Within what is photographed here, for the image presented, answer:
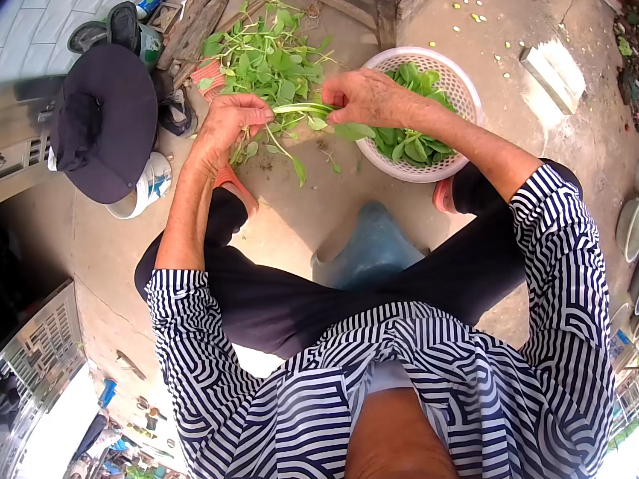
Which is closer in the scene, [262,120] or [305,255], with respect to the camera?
[262,120]

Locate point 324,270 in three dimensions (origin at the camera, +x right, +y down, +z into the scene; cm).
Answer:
(1.3, 7.3, 62.8)

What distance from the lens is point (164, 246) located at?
26.6cm

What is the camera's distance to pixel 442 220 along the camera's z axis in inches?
26.60

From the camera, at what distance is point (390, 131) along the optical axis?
1.770ft

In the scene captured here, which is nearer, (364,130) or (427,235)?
(364,130)

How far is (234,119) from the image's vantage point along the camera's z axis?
9.92 inches

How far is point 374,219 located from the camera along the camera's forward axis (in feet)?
1.967

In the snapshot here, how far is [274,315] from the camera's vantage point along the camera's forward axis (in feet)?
1.276

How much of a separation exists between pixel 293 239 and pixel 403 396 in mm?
588

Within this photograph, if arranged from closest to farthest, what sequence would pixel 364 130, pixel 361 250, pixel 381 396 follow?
1. pixel 381 396
2. pixel 364 130
3. pixel 361 250

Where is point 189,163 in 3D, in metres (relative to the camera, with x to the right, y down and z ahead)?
(-0.144, -0.085, 0.256)

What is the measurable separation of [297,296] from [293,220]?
1.145ft

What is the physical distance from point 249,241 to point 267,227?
0.260ft

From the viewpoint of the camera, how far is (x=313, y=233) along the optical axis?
73.0 cm

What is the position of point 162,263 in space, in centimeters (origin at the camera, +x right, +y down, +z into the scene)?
(-18.3, 2.7, 26.6)

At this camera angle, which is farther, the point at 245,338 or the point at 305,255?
the point at 305,255

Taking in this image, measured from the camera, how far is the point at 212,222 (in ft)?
1.620

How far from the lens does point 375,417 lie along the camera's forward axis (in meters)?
0.171

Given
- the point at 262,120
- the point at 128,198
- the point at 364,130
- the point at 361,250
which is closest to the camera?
the point at 262,120

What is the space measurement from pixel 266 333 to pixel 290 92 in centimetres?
52.5

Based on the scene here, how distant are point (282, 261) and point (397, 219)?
353 mm

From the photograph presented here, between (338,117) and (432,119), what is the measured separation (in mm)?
112
